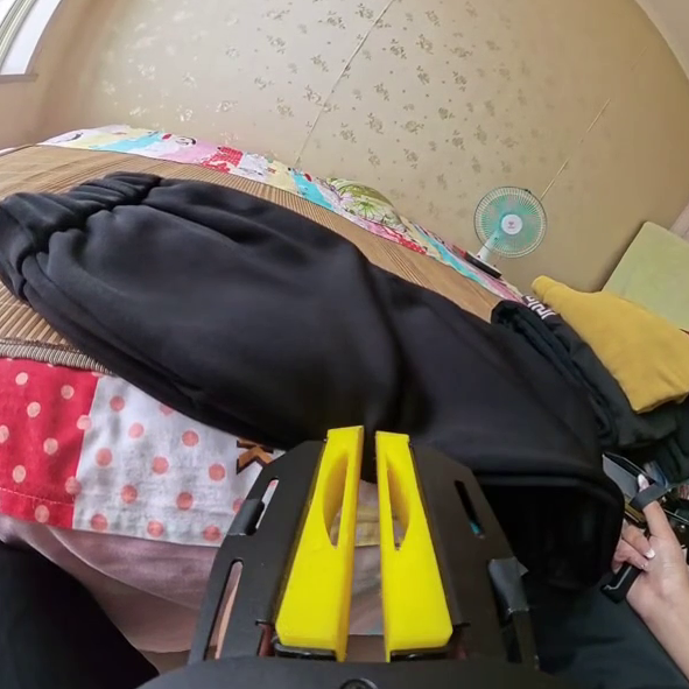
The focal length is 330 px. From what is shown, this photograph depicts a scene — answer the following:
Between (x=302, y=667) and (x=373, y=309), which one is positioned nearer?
(x=302, y=667)

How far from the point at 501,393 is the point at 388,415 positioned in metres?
0.09

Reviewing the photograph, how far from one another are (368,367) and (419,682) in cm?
14.4

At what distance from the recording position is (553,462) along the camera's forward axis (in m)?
0.14

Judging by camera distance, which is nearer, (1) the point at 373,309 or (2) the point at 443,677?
(2) the point at 443,677

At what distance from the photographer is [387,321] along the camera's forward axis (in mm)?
209

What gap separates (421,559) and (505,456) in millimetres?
108

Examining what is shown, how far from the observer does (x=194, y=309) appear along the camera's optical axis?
0.487ft

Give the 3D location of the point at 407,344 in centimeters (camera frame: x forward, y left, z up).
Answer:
(20.6, -3.9, 0.1)

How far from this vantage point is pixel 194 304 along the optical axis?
15.0cm

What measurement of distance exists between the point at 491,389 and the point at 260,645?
0.19 m

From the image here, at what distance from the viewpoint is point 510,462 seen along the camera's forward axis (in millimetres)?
148

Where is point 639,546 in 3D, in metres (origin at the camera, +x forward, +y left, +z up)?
(0.173, -0.258, -0.155)

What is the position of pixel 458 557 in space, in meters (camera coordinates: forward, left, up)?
(0.064, -0.027, -0.050)

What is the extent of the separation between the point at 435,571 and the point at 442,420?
0.381 feet

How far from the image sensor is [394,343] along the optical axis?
193mm

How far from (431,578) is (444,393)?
135mm

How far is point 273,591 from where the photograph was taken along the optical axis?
0.06 m

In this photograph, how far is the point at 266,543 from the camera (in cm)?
6.9

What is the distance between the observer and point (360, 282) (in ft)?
0.74
